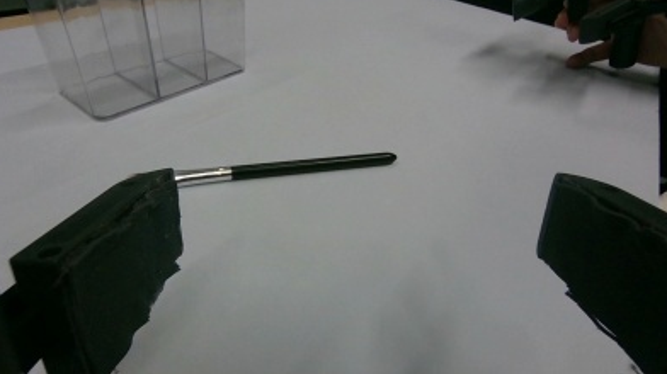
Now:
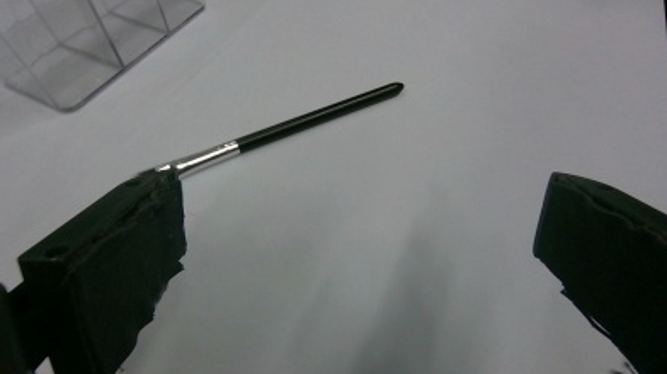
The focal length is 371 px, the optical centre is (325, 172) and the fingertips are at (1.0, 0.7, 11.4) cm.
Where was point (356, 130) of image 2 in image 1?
[343, 183]
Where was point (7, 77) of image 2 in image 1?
[65, 87]
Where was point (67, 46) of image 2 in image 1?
[121, 76]
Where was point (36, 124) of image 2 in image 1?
[69, 124]
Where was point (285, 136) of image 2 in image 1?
[276, 175]
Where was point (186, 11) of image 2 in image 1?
[226, 69]
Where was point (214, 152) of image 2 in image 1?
[209, 173]
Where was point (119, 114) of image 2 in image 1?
[141, 131]
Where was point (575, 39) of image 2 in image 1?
[568, 148]
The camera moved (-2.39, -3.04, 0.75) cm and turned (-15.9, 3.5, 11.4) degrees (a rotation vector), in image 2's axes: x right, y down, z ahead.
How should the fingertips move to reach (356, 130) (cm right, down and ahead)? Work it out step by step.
Match in image 1: (343, 183)
Lens distortion: small
With the camera's turn undone = (343, 183) rotated by (15.9, -3.5, -11.4) degrees = (312, 77)
Parallax in y = 77 − 130 = -53 px
Pixels from centre = 77 − 172 = -95 px
Depth = (focal length × move down − pixels from centre × move ahead) / parallax = (371 × (-3.04) − (-95) × 0.75) / (-53) = (-1127.84 − (-71.25)) / (-53) = -1056.59 / (-53) = 19.9 cm
Right of the camera = (x − centre x) × depth / focal length = (356 − 325) × 19.9 / 371 = 1.7 cm
Down from the camera = (y − centre y) × depth / focal length = (130 − 172) × 19.9 / 371 = -2.3 cm
From the fingertips = (right, down, depth) − fingertips = (1.7, -2.3, 19.9) − (1.0, 0.7, 11.4) = (0.7, -3.0, 8.5) cm
Between the fingers? no
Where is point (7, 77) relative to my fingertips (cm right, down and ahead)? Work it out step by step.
Match in image 1: (65, 87)
Lens distortion: small
With the camera's turn undone = (65, 87) rotated by (15.9, -3.5, -11.4) degrees = (-21, 28)
Parallax in y = 28 − 77 = -49 px
Pixels from centre = 28 − 172 = -144 px
Depth = (focal length × move down − pixels from centre × move ahead) / parallax = (371 × (-3.04) − (-144) × 0.75) / (-49) = (-1127.84 − (-108)) / (-49) = -1019.84 / (-49) = 20.8 cm
Right of the camera ≈ -18.0 cm
Down from the camera ≈ -5.4 cm
From the fingertips = (right, down, depth) − fingertips = (-18.0, -5.4, 20.8) − (1.0, 0.7, 11.4) = (-19.0, -6.1, 9.4) cm
Between the fingers? no
